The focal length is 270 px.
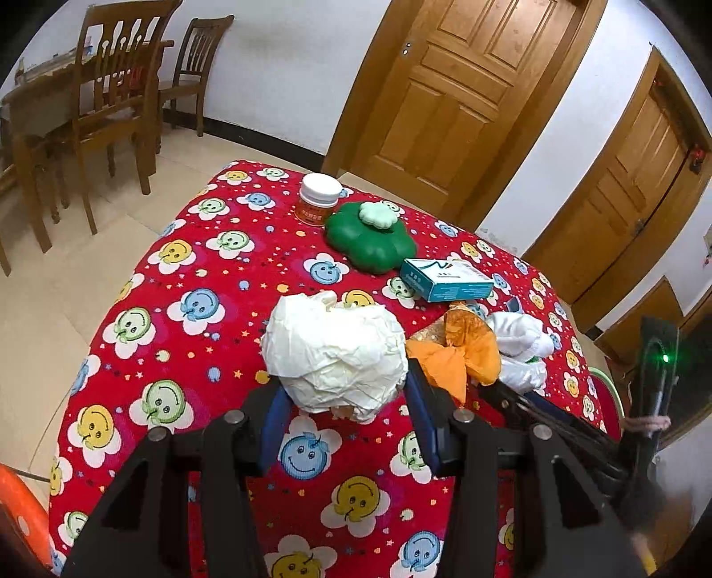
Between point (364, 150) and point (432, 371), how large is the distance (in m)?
1.698

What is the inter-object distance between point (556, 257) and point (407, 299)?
6.485 ft

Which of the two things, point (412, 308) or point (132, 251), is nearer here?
point (412, 308)

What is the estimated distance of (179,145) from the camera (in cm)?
132.4

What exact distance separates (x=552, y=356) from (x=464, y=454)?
1.027ft

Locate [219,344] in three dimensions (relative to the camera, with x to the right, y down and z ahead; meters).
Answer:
(-0.085, 0.032, 0.157)

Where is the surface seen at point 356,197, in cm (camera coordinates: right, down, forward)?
(0.5, -12.5, 33.9)

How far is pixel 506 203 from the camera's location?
51.11 inches

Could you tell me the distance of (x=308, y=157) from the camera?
4.937ft

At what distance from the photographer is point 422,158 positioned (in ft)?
4.889

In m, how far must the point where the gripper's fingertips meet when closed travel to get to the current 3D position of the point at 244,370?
0.071

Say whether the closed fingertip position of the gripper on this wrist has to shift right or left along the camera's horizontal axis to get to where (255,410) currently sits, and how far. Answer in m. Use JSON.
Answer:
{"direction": "left", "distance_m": 0.031}

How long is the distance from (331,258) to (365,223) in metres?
0.048

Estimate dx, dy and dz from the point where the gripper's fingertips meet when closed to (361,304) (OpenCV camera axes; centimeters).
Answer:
(0.7, -2.6, 9.2)

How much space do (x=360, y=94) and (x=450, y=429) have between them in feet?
5.106

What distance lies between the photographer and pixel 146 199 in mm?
965

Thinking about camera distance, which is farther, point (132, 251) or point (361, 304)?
point (132, 251)

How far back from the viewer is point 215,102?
1.343 metres

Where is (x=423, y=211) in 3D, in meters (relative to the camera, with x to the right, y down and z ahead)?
(0.462, -0.543, 1.700)

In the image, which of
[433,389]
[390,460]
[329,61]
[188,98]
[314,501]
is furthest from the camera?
[188,98]

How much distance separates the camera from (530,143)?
3.383 feet

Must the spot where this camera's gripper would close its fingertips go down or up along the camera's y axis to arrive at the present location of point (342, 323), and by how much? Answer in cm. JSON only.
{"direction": "up", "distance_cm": 2.4}

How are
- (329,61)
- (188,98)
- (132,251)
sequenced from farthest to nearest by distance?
(188,98) > (329,61) > (132,251)

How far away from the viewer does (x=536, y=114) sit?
36.08 inches

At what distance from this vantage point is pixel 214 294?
0.179 meters

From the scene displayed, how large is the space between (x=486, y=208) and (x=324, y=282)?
57.43 inches

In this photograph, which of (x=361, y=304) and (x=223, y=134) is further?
(x=223, y=134)
